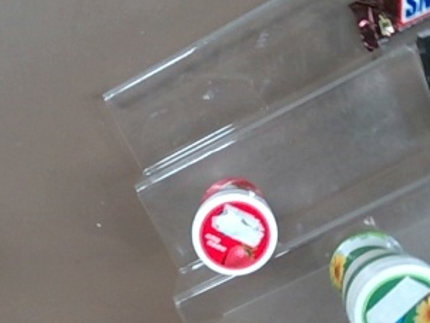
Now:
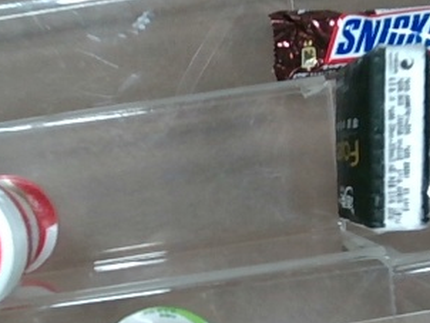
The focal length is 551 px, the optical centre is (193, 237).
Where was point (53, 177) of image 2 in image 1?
[250, 170]
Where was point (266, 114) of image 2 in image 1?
[375, 83]
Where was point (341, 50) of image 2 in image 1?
[408, 14]
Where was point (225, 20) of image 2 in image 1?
[313, 15]
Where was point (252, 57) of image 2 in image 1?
[344, 39]
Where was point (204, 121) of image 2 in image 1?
[335, 102]
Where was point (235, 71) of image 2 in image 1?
[331, 49]
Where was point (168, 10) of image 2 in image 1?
[276, 26]
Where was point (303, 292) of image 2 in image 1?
out of view
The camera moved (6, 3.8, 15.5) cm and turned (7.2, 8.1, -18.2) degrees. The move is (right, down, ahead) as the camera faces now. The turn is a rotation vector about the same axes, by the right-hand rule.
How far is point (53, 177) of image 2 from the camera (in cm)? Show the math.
In image 1: (250, 170)
Lens distortion: small
Without the rotation = (250, 170) rotated by (-7.2, -8.1, 18.2) degrees = (180, 247)
Parallax in x = 180 − 53 = 127 px
Pixels from centre = 180 − 193 = -13 px
Depth = (focal length × move right − pixels from centre × move ahead) ÷ parallax = (551 × 6 − (-13) × 15.5) ÷ 127 = (3306 − (-201.5)) ÷ 127 = 3507.5 ÷ 127 = 27.6 cm
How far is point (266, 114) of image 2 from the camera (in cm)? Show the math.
In image 1: (375, 83)
Lens distortion: small
Without the rotation = (375, 83) rotated by (-7.2, -8.1, 18.2) degrees = (316, 207)
Parallax in y = 207 − 114 = 93 px
Pixels from centre = 207 − 237 = -30 px
Depth = (focal length × move down − pixels from centre × move ahead) ÷ parallax = (551 × 3.8 − (-30) × 15.5) ÷ 93 = (2093.8 − (-465)) ÷ 93 = 2558.8 ÷ 93 = 27.5 cm
